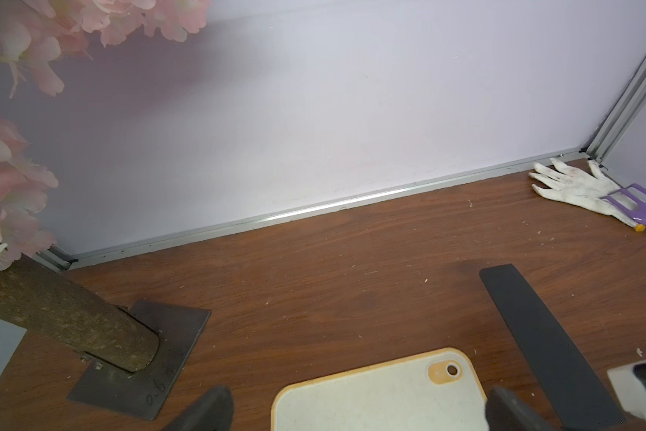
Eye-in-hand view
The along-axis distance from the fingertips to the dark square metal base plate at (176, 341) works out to 210 millimetres.
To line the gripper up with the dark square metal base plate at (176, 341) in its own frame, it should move 263 millimetres to the left and 206 millimetres down.
